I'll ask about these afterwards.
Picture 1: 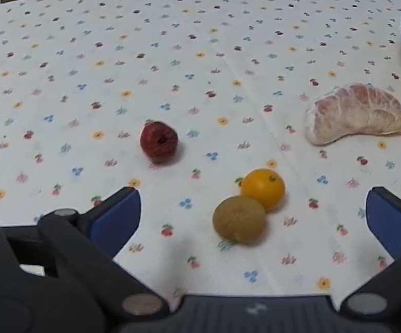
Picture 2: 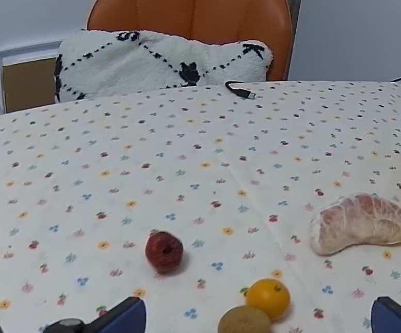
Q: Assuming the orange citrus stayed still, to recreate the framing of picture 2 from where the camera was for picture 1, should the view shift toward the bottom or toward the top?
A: toward the top
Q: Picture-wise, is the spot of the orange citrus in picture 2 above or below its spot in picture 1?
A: below
